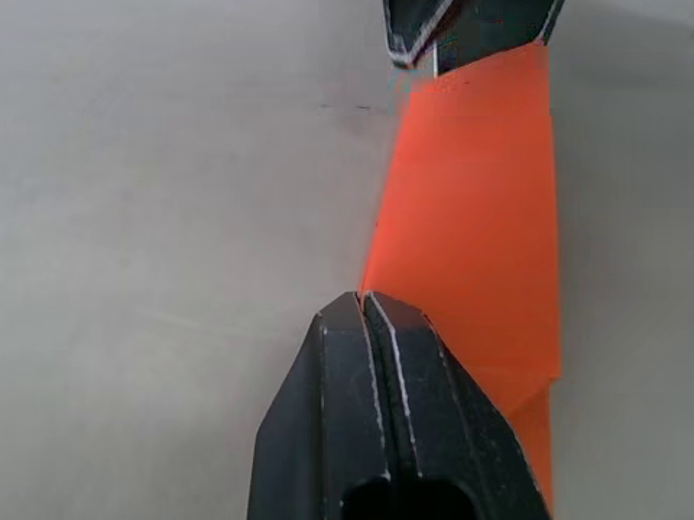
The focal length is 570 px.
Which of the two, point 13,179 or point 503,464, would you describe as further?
point 13,179

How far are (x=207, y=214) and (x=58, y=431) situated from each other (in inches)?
2.45

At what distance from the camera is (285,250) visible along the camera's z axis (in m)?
0.137

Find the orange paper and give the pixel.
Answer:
[476,218]

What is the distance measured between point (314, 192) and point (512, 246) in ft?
0.193

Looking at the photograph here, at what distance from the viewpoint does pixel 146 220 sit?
0.142 meters

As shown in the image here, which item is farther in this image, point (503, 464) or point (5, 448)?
point (5, 448)

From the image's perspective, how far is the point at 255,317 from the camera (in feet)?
0.409

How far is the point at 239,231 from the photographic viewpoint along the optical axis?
14.1cm

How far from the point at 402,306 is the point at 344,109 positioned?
0.108 m

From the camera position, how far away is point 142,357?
117mm

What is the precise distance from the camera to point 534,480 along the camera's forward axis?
0.062m

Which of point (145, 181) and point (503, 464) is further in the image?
point (145, 181)

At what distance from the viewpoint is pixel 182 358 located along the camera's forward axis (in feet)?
0.385

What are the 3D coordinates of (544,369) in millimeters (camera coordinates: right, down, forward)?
(32, 18, 94)

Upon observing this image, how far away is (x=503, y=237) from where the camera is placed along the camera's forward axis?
11.2 cm

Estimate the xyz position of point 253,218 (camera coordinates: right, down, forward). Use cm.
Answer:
(-2.4, -1.0, 14.4)
